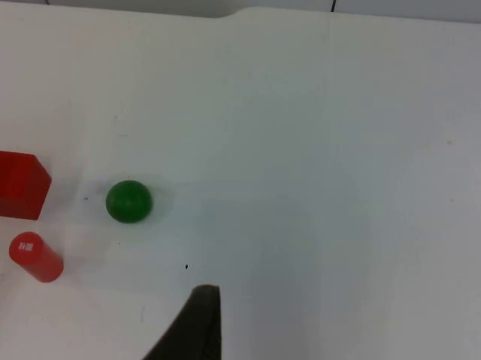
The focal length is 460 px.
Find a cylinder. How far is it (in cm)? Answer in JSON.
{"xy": [34, 257], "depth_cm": 38.8}
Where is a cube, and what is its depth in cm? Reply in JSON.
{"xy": [22, 184], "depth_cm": 43.1}
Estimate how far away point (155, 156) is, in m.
0.508
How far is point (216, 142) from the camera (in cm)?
52.0
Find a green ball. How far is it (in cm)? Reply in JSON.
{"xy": [128, 201], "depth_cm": 44.1}
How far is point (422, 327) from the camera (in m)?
0.427
